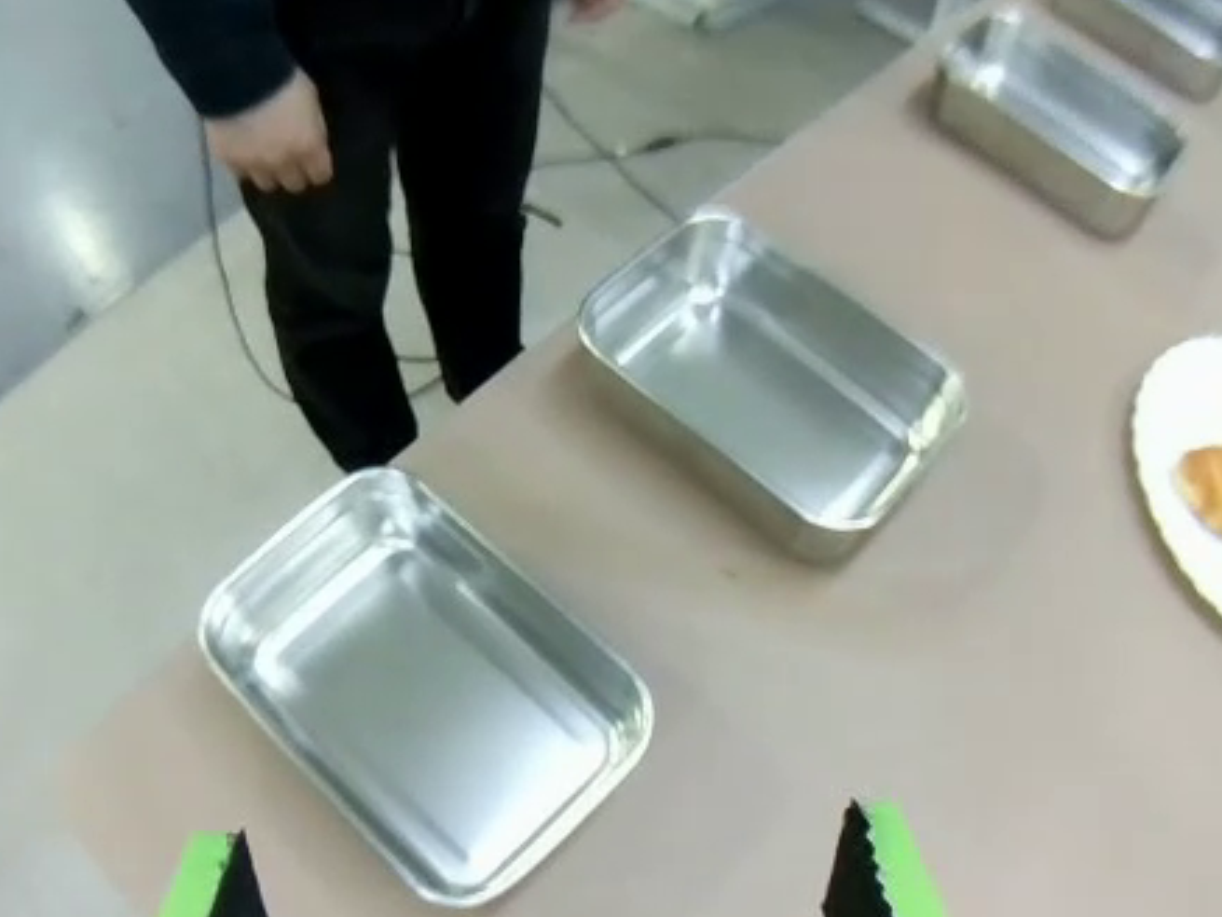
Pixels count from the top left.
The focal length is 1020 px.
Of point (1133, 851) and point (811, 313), point (811, 313) is higher.
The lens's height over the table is 45.5 centimeters.
